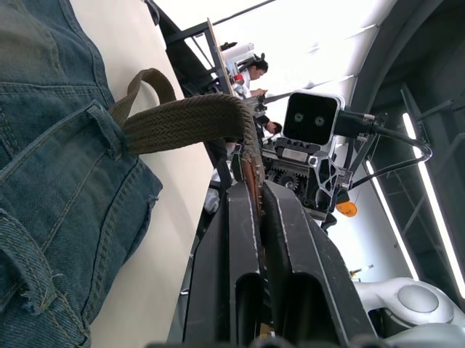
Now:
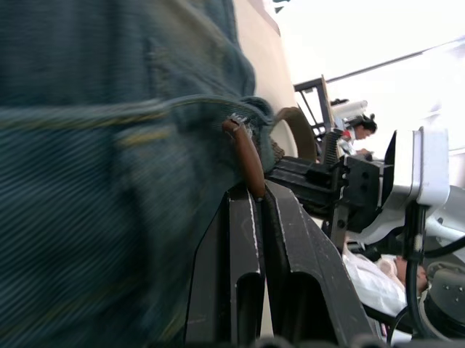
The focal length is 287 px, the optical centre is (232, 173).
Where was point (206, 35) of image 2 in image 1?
[31, 44]
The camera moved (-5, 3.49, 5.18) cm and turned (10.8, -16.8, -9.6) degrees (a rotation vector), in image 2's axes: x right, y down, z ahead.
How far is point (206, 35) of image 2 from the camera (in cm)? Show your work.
Match in image 1: (31, 44)
Lens distortion: small
Without the rotation = (31, 44) rotated by (-10.8, 16.8, 9.6) degrees = (160, 97)
Shift in y = 97 - 35 = 62 px
Pixels from centre = 97 - 173 = -76 px
Depth = (focal length * move down - pixels from centre * move ahead) / shift = (287 * 3.49 - (-76) * 5.18) / 62 = (1001.63 - (-393.68)) / 62 = 1395.31 / 62 = 22.5 cm
